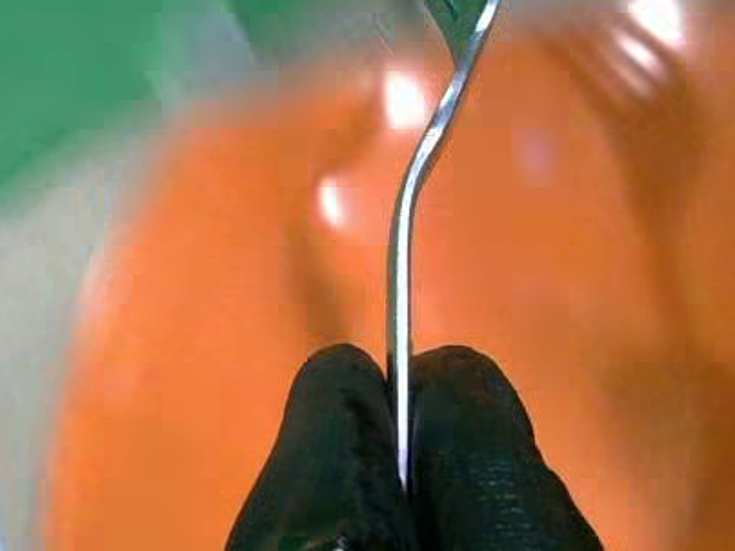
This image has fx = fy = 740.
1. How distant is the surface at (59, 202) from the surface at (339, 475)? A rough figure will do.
26 cm
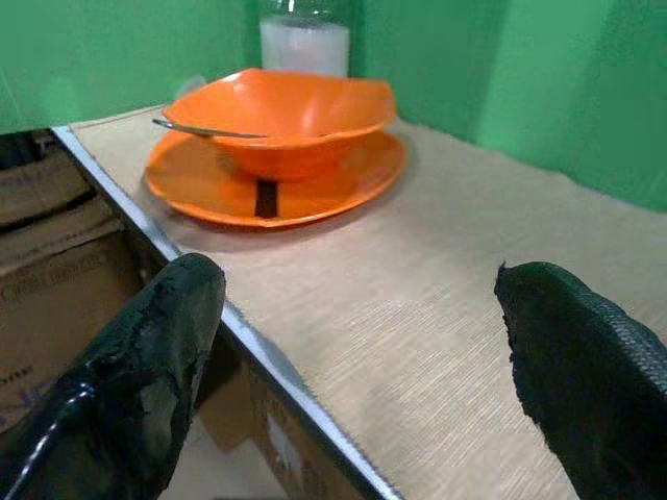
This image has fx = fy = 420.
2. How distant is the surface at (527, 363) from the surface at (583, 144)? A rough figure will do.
34 cm
